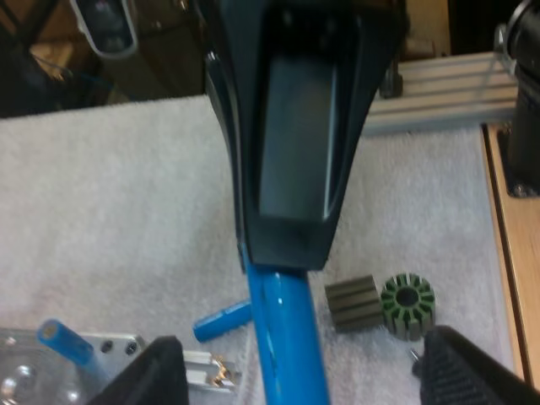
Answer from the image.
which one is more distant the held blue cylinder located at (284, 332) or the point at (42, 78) point at (42, 78)
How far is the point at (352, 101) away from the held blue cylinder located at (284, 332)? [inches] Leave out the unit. 2.6
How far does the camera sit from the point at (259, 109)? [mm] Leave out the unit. 137
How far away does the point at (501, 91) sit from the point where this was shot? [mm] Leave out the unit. 514
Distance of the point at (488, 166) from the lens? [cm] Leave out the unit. 48.4
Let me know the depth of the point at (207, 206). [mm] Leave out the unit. 538
